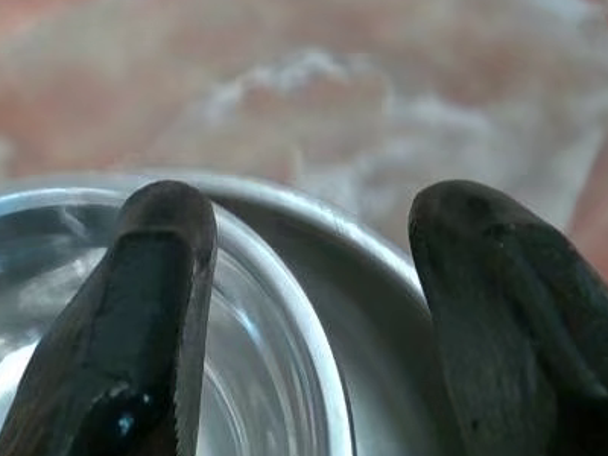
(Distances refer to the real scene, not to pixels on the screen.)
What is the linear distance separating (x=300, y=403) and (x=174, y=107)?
0.536ft

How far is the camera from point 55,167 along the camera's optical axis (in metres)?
0.238

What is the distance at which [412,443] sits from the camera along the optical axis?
13.5 cm

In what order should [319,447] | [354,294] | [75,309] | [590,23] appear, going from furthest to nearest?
1. [590,23]
2. [354,294]
3. [319,447]
4. [75,309]

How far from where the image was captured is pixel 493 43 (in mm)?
254

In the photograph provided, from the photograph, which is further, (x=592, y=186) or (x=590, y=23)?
(x=590, y=23)

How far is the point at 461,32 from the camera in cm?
25.9

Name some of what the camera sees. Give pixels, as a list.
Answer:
- plate (379, 315)

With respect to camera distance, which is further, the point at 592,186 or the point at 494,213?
the point at 592,186

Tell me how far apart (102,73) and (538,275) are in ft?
0.801

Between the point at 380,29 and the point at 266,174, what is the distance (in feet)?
0.297

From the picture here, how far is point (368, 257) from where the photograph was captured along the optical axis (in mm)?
150

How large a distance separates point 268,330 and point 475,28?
0.183 metres

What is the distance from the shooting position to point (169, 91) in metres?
0.258

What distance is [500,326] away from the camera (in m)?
0.072

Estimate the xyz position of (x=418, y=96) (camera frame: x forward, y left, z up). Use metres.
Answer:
(0.239, -0.043, 0.050)

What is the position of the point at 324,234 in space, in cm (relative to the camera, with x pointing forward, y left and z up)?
(16.1, -0.5, -0.2)

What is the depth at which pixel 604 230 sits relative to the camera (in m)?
0.196
